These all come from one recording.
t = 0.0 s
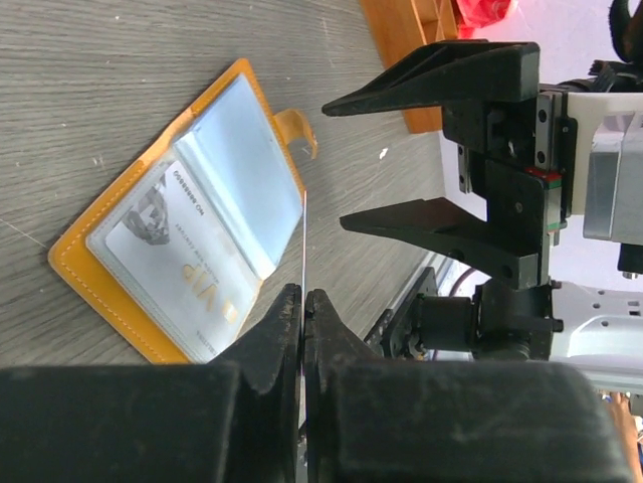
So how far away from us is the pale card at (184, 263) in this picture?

around 19 cm

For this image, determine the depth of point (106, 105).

around 17 cm

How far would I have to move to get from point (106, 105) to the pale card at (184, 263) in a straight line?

around 7 cm

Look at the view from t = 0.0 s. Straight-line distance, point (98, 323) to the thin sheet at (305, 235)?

around 16 cm

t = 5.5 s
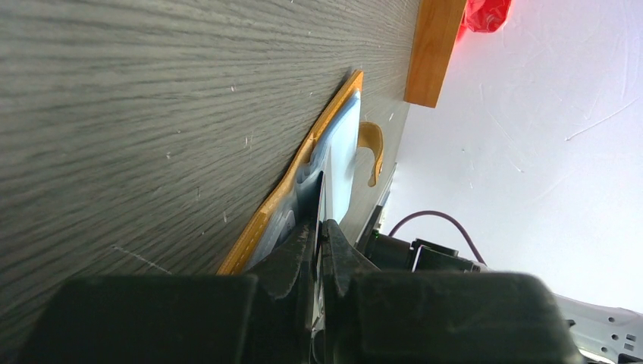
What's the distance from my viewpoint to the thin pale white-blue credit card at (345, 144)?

around 17 cm

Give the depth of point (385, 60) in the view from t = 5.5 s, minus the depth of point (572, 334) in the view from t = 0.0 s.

-15 cm

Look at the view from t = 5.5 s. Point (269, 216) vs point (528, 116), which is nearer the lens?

point (269, 216)

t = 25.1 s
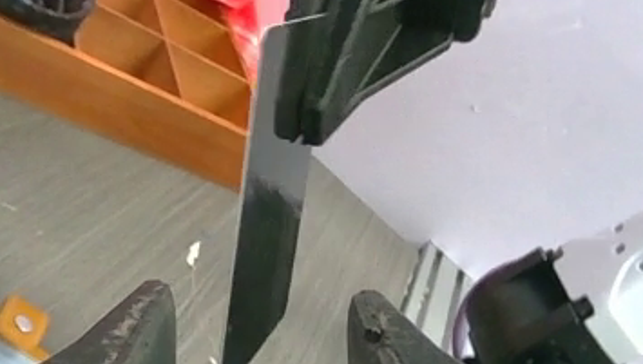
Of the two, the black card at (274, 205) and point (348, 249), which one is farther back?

point (348, 249)

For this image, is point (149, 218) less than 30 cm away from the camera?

no

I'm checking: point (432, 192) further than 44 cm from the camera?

yes

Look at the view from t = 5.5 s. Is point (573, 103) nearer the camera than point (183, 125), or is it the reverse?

point (183, 125)

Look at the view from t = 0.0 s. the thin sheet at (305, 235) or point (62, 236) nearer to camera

point (62, 236)

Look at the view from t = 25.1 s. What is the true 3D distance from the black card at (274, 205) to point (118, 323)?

around 7 cm

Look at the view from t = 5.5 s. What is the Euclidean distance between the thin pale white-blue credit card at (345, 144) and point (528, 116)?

around 61 cm

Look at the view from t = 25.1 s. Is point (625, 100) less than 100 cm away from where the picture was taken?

yes

